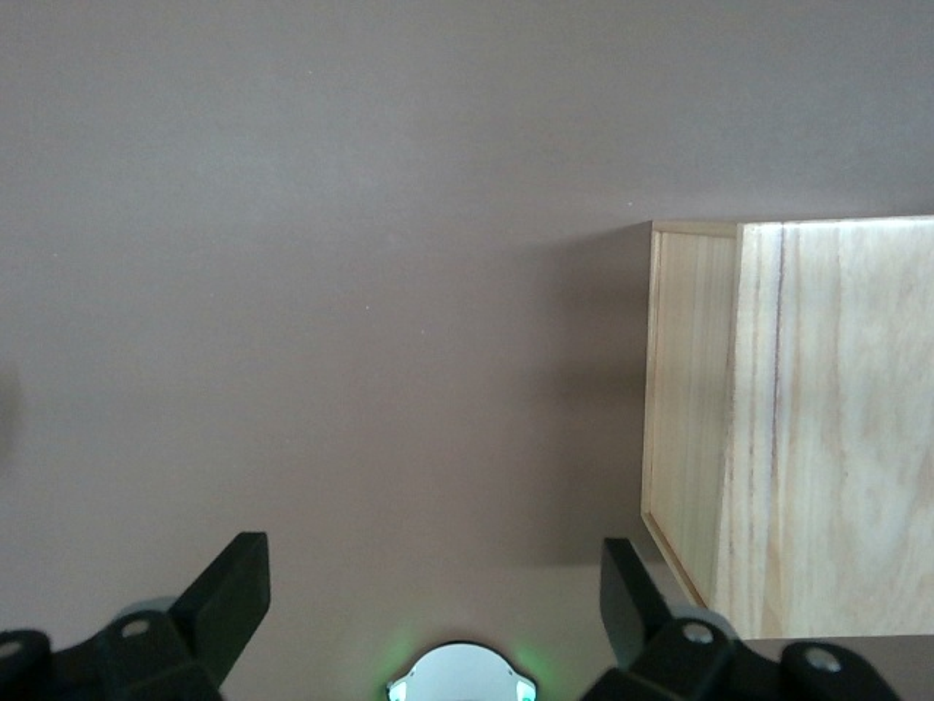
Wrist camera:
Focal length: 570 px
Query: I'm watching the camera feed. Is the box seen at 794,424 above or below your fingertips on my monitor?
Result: above
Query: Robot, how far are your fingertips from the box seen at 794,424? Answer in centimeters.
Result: about 36.5 centimetres
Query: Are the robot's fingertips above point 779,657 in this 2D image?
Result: yes
